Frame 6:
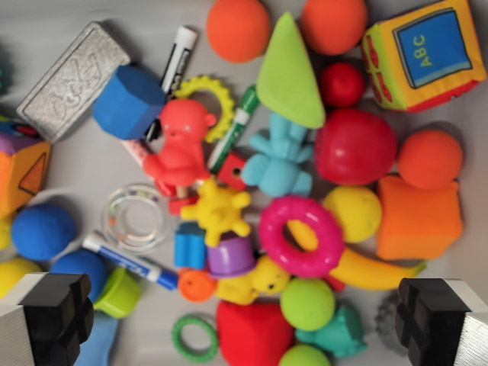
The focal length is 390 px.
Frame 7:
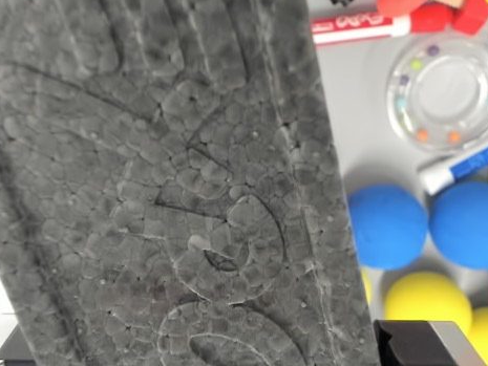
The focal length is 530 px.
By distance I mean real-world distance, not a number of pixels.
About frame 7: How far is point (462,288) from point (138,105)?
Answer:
42.4 centimeters.
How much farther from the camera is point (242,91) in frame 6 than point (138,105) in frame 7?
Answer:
33.8 centimeters.
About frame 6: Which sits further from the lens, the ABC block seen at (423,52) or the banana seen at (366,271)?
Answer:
The banana.
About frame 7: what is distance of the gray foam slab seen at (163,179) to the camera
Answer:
7.2 centimeters.
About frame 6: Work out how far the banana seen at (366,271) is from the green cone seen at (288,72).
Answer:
24.3 centimeters.
